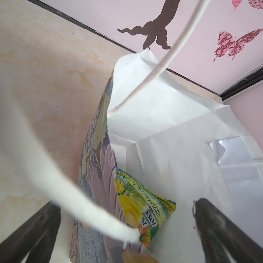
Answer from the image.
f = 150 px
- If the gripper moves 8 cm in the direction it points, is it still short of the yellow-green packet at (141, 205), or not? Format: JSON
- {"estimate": true}
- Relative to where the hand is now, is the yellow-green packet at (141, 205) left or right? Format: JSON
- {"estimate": "right"}
